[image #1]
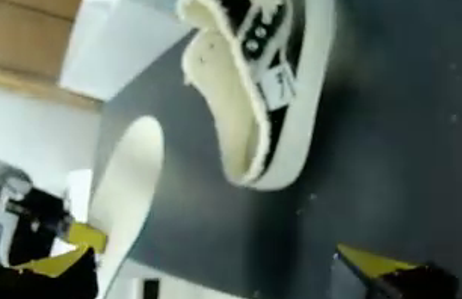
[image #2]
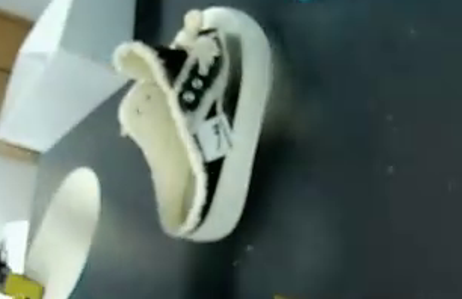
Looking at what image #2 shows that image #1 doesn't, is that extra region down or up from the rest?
Up.
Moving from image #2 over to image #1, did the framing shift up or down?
Down.
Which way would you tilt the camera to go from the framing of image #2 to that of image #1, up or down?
Down.
